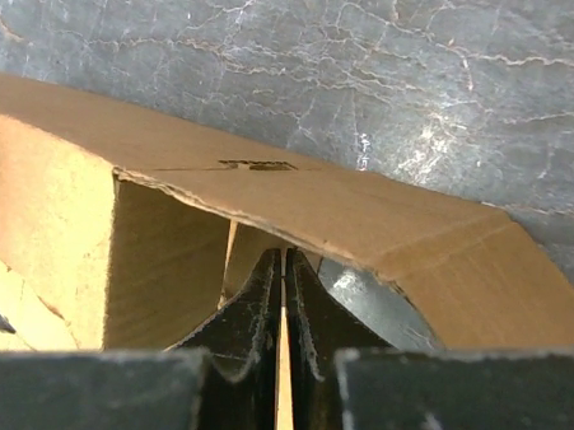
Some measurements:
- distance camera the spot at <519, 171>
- About 13.6 cm.
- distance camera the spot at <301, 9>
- About 17.3 cm.
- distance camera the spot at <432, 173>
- About 15.0 cm.
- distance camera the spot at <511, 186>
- About 13.7 cm.
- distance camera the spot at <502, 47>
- About 13.7 cm.
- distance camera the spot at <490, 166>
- About 14.0 cm.
